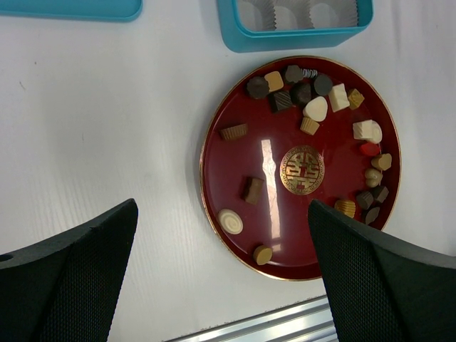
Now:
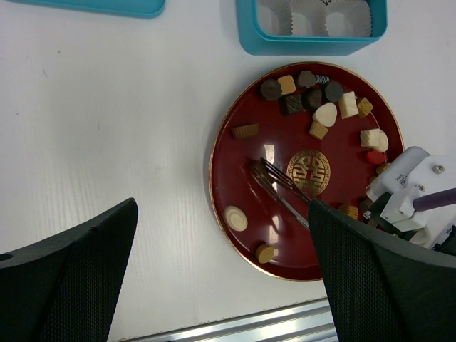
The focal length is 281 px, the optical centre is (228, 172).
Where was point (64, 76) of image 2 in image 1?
[43, 88]
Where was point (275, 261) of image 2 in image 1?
[273, 262]
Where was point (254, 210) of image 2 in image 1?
[249, 211]
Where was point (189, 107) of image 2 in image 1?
[175, 111]
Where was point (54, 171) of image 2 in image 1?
[40, 186]
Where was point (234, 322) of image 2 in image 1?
[236, 326]
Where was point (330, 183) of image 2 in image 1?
[325, 179]
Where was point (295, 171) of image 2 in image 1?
[288, 169]
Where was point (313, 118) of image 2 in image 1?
[303, 114]
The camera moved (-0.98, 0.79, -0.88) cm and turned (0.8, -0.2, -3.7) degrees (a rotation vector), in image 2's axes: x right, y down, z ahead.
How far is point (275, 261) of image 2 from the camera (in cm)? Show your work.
Same point in image 1: (273, 262)
Lens distortion: small
With the camera's turn undone = (273, 262) rotated by (-0.8, 0.2, 3.7) degrees = (268, 269)
Parallax in y = 269 - 261 = 8 px, too small to triangulate
Depth by eye ~ 39.5 cm
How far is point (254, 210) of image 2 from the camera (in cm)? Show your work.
Same point in image 1: (249, 211)
Lens distortion: small
With the camera's turn undone = (249, 211) rotated by (-0.8, 0.2, 3.7) degrees = (247, 216)
Parallax in x = 247 - 254 = -7 px, too small to triangulate
Depth by eye ~ 38.4 cm
